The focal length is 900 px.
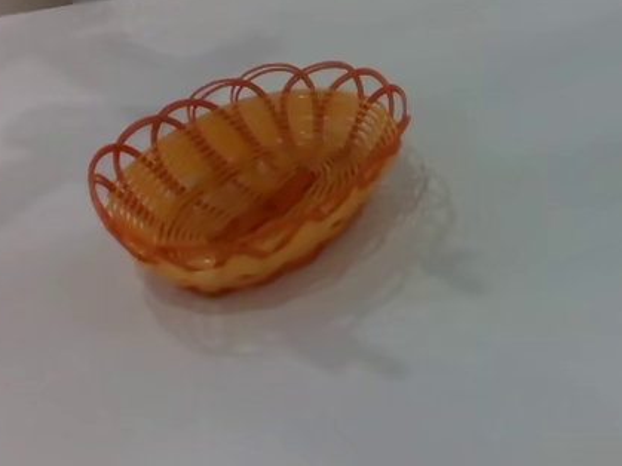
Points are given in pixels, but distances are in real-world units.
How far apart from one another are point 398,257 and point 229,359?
0.312 ft

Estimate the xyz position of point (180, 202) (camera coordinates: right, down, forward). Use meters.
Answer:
(-0.064, -0.015, 0.450)

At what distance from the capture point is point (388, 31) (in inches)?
25.25

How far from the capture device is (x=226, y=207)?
453 mm

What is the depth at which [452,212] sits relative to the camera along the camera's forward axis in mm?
439

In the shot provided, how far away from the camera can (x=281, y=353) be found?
366 mm

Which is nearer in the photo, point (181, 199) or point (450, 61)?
point (181, 199)

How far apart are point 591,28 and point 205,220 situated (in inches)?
13.00

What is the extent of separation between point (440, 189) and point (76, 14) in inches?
15.38

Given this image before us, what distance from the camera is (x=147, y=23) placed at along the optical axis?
0.69 metres

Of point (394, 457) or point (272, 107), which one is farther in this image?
point (272, 107)

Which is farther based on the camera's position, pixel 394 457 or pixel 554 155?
pixel 554 155

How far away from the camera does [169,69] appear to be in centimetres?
61.6

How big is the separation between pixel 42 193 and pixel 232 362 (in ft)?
0.60

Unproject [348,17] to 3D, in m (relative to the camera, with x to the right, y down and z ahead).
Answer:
(0.028, -0.162, 0.670)

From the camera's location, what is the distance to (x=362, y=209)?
1.472 ft

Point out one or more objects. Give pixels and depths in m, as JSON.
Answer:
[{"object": "basket", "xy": [254, 183], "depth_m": 0.465}]

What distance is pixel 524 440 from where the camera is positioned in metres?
0.32
